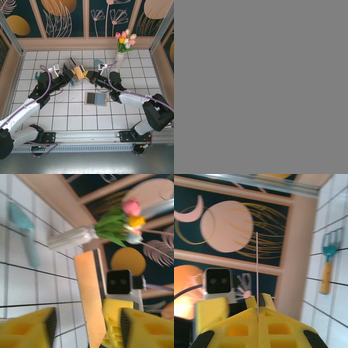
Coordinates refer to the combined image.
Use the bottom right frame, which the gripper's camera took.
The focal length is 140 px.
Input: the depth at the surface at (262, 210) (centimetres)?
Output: 71 centimetres
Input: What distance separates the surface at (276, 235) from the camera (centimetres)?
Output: 71 centimetres
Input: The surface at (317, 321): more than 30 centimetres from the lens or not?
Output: Yes
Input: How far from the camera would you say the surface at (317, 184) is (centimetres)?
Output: 68 centimetres
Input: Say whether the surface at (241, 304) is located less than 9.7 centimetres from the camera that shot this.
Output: No
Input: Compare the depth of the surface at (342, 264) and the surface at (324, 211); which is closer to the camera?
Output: The surface at (342, 264)
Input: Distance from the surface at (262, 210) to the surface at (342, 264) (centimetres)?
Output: 45 centimetres
